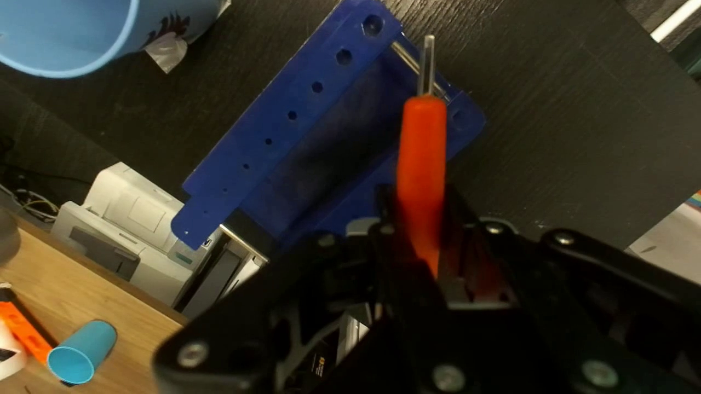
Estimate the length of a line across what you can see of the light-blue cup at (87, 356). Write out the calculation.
Actual size ≈ 7.0 cm
Edge pixels: (71, 335), (96, 368)
Size in the image = √((96 - 71)² + (368 - 335)²) = 41 px
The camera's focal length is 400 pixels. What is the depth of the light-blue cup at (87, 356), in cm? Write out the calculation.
Depth = focal length · actual size / size in the image = 400 · 7.0 / 41 = 68.3 cm
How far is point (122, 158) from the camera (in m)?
0.334
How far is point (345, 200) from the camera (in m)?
0.260
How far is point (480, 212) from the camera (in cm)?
33.0
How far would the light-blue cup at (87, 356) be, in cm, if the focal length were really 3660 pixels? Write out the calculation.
Depth = focal length · actual size / size in the image = 3660 · 7.0 / 41 = 624.9 cm
